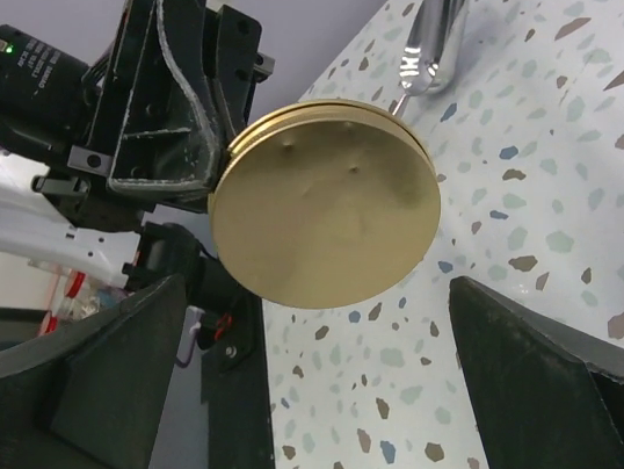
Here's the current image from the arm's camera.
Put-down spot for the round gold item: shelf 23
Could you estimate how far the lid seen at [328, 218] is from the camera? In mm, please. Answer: 159 millimeters
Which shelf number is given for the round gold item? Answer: The round gold item should go on shelf 23.
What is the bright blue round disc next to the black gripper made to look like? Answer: The round disc is not bright blue; it is gold-coloured and looks like a lid.
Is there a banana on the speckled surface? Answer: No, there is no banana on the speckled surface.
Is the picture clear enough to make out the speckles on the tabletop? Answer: Yes, the picture is clear enough that the coloured speckles on the tabletop are easy to see.
